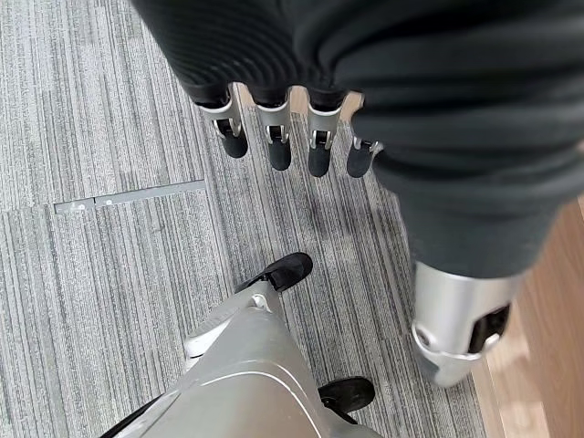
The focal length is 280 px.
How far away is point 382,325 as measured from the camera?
635mm

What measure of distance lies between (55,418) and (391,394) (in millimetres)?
685

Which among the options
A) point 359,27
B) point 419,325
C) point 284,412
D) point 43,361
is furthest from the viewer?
point 43,361

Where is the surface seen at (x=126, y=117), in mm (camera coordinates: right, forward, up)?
(-375, 623, 257)

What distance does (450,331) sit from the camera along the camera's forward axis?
77mm

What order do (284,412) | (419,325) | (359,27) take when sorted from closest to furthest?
(359,27) < (419,325) < (284,412)

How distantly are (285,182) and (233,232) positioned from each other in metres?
0.161

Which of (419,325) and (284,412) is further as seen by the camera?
(284,412)

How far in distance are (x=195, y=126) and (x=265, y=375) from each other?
621mm

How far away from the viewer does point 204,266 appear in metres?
0.610

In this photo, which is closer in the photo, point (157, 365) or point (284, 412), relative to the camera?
point (284, 412)

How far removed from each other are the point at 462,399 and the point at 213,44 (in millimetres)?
813

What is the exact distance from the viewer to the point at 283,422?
112 millimetres

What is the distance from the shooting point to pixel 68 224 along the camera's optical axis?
0.595 m

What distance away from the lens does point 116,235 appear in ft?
1.971

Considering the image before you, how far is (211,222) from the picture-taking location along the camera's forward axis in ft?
2.029

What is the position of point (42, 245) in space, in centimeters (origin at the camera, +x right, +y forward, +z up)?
(-52.9, 58.8, -2.0)

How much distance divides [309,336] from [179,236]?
352 millimetres

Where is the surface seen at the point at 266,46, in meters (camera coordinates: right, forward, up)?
(-0.007, 0.066, 0.043)

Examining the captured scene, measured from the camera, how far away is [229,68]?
0.075 m

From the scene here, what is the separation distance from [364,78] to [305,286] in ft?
1.921

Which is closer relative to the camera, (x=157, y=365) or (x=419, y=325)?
(x=419, y=325)

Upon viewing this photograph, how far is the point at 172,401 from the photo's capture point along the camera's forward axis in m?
0.130
